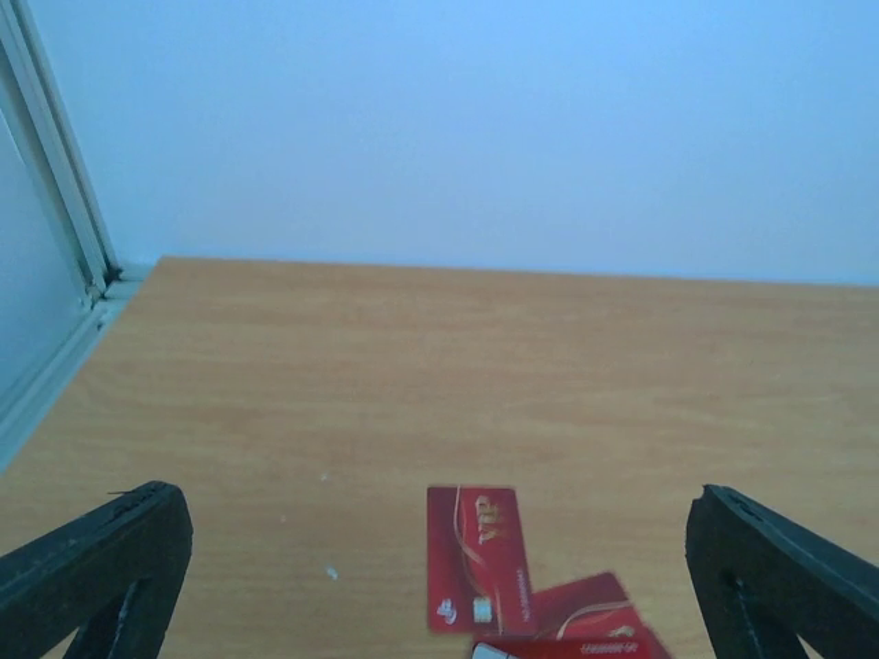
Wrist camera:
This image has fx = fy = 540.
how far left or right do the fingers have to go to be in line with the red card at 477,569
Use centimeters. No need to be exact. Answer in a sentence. Lining my fingers up with the red card at 477,569 takes a sideways move of 2 cm to the right.
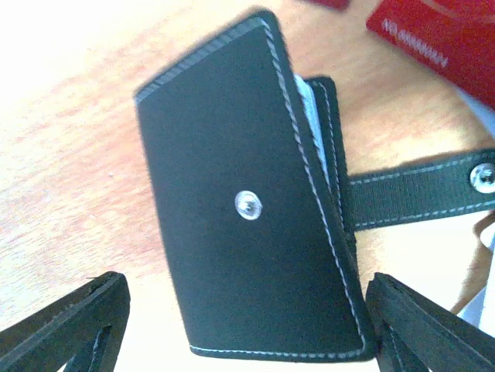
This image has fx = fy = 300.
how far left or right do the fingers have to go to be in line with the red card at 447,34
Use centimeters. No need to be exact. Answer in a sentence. Lining my fingers up with the red card at 447,34 takes a sideways move of 7 cm to the right.
